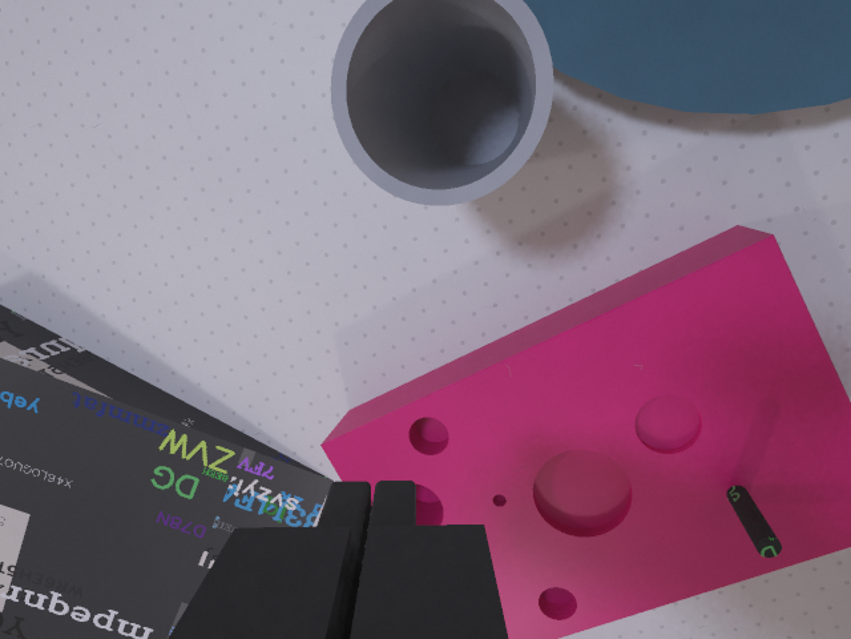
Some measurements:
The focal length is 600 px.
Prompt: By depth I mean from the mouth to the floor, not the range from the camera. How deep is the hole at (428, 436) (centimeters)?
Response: 1cm

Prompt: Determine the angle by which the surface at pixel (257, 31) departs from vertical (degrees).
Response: 90°

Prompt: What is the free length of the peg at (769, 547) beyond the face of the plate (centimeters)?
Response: 3cm

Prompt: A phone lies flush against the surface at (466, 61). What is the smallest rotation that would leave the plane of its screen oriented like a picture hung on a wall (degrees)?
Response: 8°

